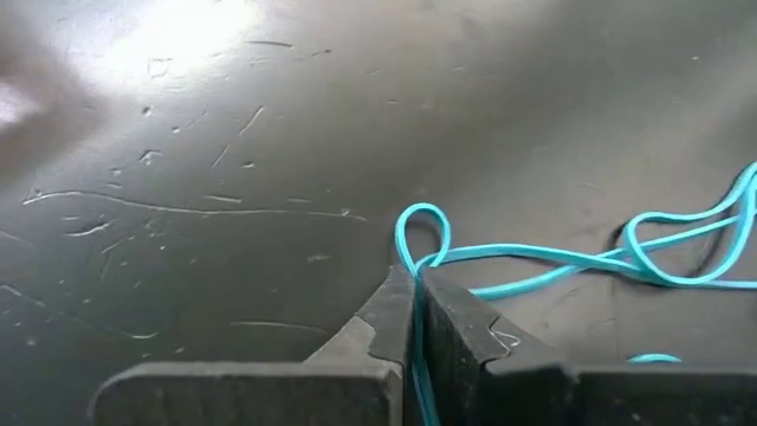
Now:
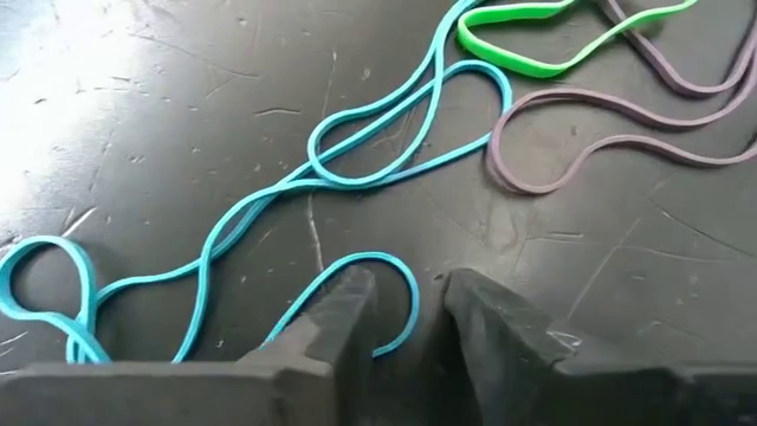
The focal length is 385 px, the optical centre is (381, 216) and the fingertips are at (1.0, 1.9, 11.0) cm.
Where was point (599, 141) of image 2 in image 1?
out of view
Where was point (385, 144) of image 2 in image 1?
[686, 256]
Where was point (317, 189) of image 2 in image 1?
[621, 273]
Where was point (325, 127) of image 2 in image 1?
[640, 220]
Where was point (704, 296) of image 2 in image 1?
out of view
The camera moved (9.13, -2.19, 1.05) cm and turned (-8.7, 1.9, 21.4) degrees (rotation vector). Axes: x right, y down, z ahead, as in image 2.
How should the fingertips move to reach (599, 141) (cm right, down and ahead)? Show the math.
Same point in image 1: out of view, so can't triangulate
Estimated depth ≈ 11.6 cm
Right of the camera = (x - centre x) · depth / focal length = (599 - 381) · 11.6 / 385 = 6.6 cm
Down from the camera = (y - centre y) · depth / focal length = (141 - 216) · 11.6 / 385 = -2.3 cm
Offset = (right, down, depth) - fingertips = (6.6, -2.3, 11.6) - (1.0, 1.9, 11.0) = (5.6, -4.2, 0.6) cm
If I closed now, would that point be between the fingertips? no
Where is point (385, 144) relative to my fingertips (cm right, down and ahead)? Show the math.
Same point in image 1: (686, 256)
Lens distortion: small
Corrected for the turn = (686, 256) rotated by (8.7, -1.9, -21.4) degrees = (654, 88)
Shift in x = 654 - 385 = 269 px
Pixels from centre = 654 - 381 = 273 px
Depth = (focal length · move right - pixels from centre · move ahead) / shift = (385 · 9.13 - 273 · 1.05) / 269 = (3515.05 - 286.65) / 269 = 3228.4 / 269 = 12.0 cm
Right of the camera = (x - centre x) · depth / focal length = (385 - 381) · 12.0 / 385 = 0.1 cm
Down from the camera = (y - centre y) · depth / focal length = (144 - 216) · 12.0 / 385 = -2.2 cm
Offset = (right, down, depth) - fingertips = (0.1, -2.2, 12.0) - (1.0, 1.9, 11.0) = (-0.9, -4.1, 1.0) cm
If I closed now, would that point be between the fingertips? no
